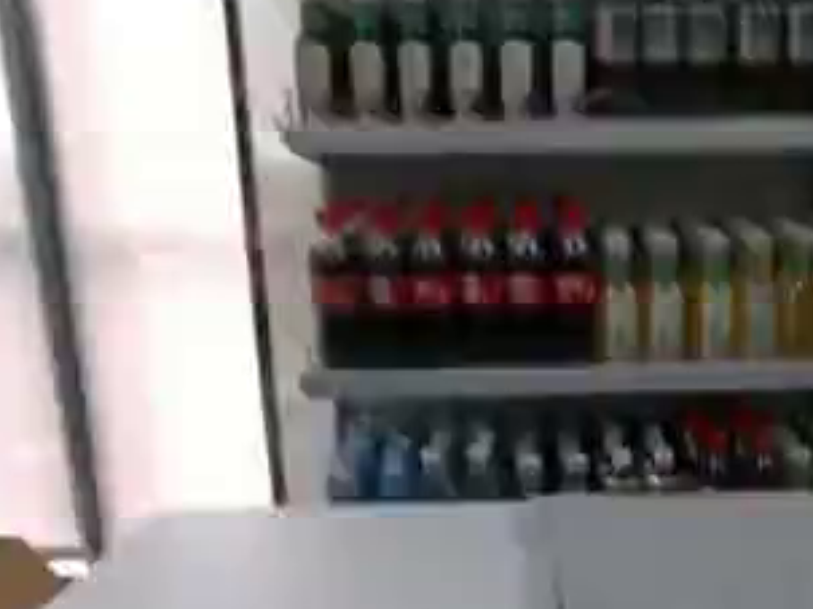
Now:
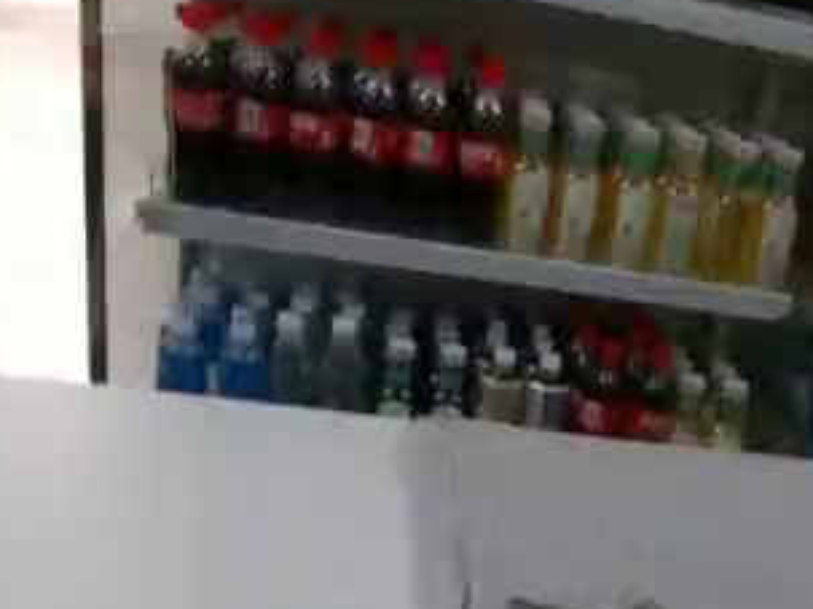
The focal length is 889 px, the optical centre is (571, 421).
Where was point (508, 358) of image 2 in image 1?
[625, 458]
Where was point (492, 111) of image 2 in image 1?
[578, 248]
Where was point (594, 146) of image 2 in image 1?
[671, 260]
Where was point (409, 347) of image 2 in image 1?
[535, 462]
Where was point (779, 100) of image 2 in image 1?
out of view
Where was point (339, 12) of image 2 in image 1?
[444, 193]
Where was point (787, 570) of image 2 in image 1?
out of view
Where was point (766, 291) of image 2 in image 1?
out of view
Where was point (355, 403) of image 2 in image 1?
hidden
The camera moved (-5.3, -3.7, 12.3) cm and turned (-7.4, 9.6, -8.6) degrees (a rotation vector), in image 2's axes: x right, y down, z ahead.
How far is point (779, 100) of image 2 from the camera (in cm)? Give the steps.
Match in image 1: out of view, so can't triangulate
Estimated depth ≈ 153.1 cm
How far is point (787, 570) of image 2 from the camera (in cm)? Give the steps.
Match in image 1: out of view, so can't triangulate
Estimated depth ≈ 41.3 cm
